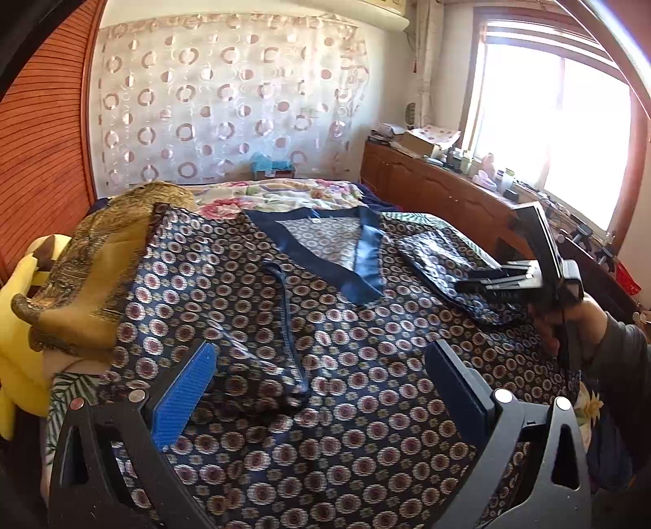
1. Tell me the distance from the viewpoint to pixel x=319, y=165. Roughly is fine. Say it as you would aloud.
two hundred three centimetres
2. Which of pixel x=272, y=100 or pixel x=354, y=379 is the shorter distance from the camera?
pixel x=354, y=379
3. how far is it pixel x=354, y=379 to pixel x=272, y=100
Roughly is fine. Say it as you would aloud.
two hundred centimetres
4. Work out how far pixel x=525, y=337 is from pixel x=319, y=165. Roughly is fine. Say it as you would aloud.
two hundred eight centimetres
